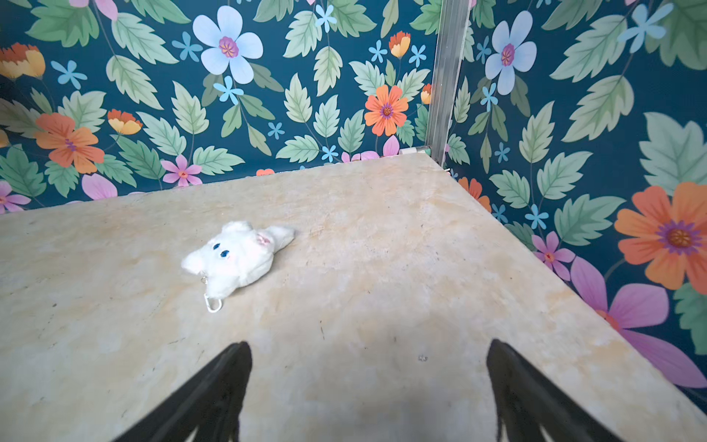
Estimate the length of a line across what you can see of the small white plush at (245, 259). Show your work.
True size ≈ 6.5 cm
Opposite edges: (223, 226), (258, 279)
Size in pixels = √((258 - 223)² + (279 - 226)²) = 64 px
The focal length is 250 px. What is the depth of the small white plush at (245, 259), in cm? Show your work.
Depth = focal length × true size / size in pixels = 250 × 6.5 / 64 = 25.4 cm
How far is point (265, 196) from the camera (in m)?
0.392
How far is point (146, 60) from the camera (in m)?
0.359
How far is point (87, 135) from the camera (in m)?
0.380
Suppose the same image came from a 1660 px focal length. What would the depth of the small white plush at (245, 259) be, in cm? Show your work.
Depth = focal length × true size / size in pixels = 1660 × 6.5 / 64 = 168.6 cm
